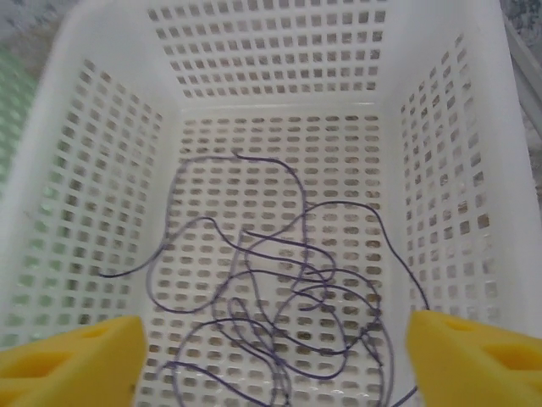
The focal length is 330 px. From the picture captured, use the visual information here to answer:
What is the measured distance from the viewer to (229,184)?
273mm

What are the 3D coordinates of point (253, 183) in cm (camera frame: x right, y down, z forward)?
(-1.5, -1.7, 27.1)

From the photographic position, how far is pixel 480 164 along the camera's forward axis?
0.497 ft

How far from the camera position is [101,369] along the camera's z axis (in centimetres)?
7.3

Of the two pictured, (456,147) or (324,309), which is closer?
(456,147)

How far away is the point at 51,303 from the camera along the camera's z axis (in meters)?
0.197

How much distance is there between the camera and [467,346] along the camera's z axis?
69 millimetres

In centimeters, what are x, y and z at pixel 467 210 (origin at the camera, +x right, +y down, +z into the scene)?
(9.3, 0.3, 15.5)

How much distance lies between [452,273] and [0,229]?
239 millimetres

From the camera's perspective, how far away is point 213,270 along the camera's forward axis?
254 millimetres

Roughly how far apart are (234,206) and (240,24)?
0.134 meters

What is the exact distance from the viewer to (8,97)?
0.881 feet

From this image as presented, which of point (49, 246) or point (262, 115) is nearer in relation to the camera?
point (49, 246)

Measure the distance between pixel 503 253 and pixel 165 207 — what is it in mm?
232

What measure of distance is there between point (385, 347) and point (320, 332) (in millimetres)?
43

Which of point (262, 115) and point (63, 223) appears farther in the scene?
point (262, 115)

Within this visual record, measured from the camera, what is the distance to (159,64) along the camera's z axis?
263mm
